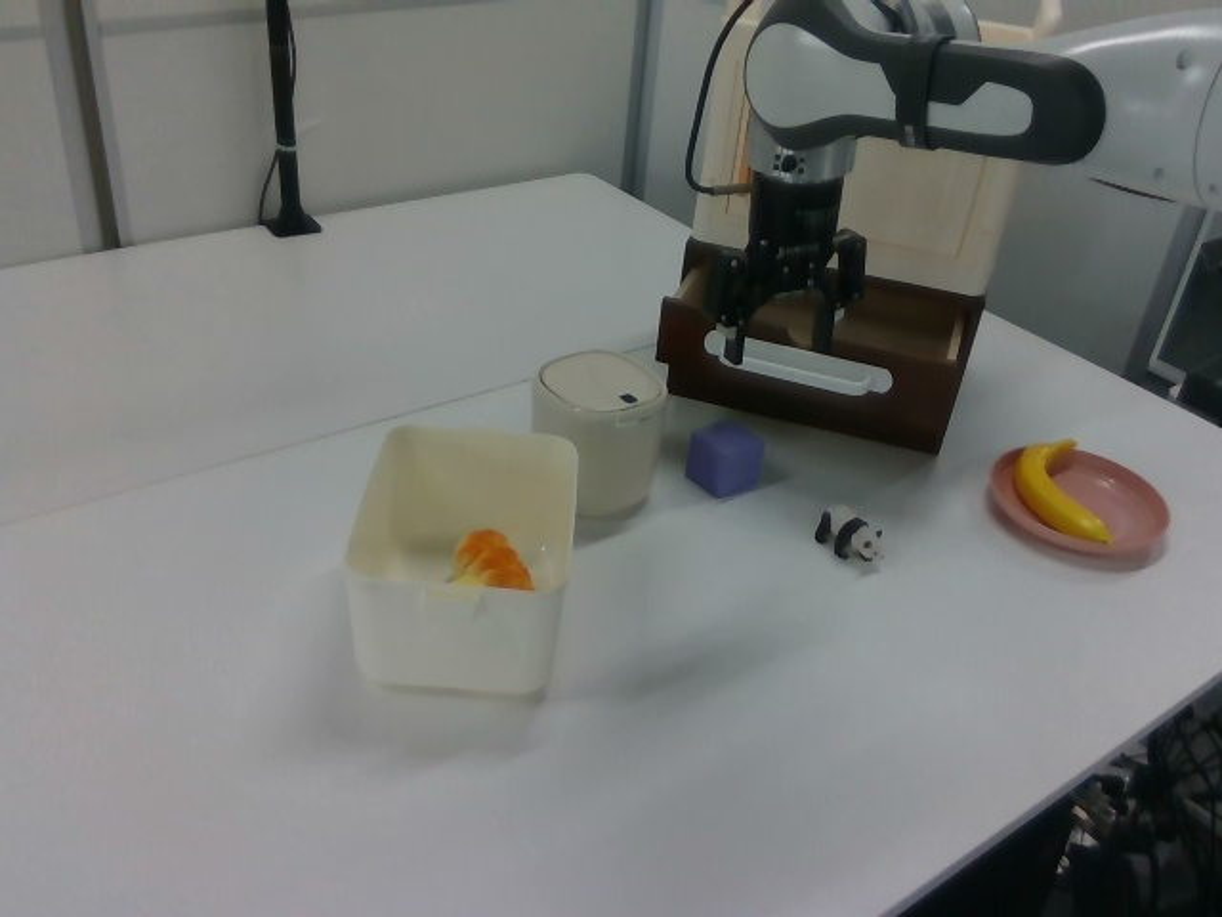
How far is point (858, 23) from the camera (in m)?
0.745
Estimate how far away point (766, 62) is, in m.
0.770
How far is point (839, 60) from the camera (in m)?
0.738
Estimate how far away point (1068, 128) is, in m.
0.655
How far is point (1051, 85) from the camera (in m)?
0.652
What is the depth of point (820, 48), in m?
0.744
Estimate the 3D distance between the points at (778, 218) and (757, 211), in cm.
2.2
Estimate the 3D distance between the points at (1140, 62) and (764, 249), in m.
0.366
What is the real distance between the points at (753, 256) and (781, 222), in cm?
4.0
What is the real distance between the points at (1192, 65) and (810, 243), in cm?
35.7
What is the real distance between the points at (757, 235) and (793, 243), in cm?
3.2
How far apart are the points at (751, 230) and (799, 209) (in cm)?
5.0
